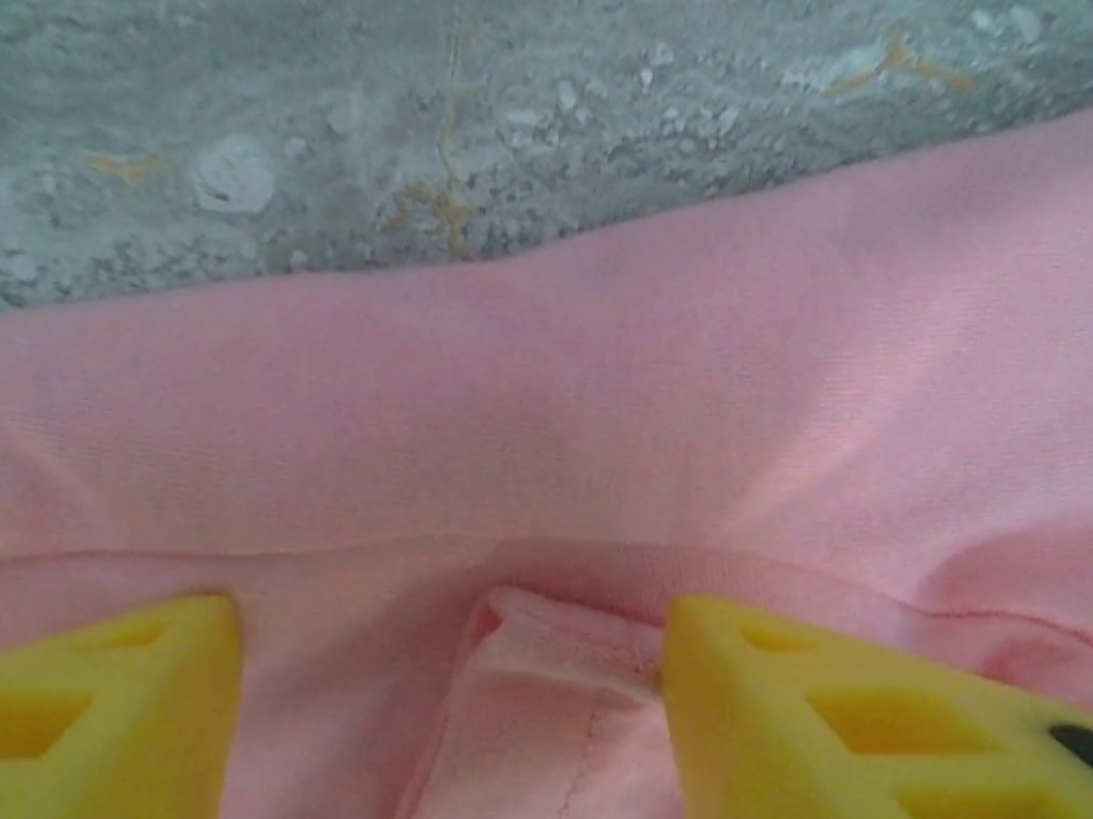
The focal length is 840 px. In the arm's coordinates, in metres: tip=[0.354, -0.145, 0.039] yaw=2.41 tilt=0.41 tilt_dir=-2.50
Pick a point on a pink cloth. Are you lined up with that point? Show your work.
Pink cloth: pixel (816, 400)
Spot straight below the gripper: (446, 627)
Error right in the picture ≈ 0.041 m
Error up in the picture ≈ 0.026 m
Picture right, in the arm's axes = (cos(yaw), sin(yaw)) = (cos(2.41), sin(2.41)) = (-0.744, 0.668)
Picture up, in the arm's axes = (-sin(yaw), cos(yaw)) = (-0.668, -0.744)
Move = error right × picture right + error up × picture up = 0.041 × (-0.744, 0.668) + 0.026 × (-0.668, -0.744) = (-0.048, 0.008) m
New position = tip + move = (0.354, -0.145) + (-0.048, 0.008) = (0.306, -0.137) m
Length of the move = √((-0.048)² + 0.008²) = 0.049 m
Lined up (within 0.02 m)? 0.049 ≥ 0.02, so no
